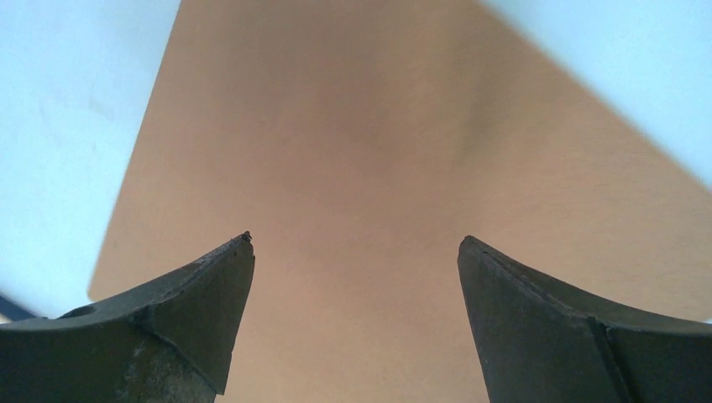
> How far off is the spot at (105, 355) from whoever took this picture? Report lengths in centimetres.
It's 6.1 centimetres away.
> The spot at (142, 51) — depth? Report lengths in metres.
0.227 metres, roughly.
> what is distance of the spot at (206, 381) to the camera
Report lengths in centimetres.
I'd say 10.2 centimetres.
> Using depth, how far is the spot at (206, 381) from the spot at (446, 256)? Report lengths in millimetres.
Straight line: 136 millimetres.
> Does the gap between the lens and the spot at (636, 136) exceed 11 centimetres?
Yep.
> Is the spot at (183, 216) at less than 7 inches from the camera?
Nope.
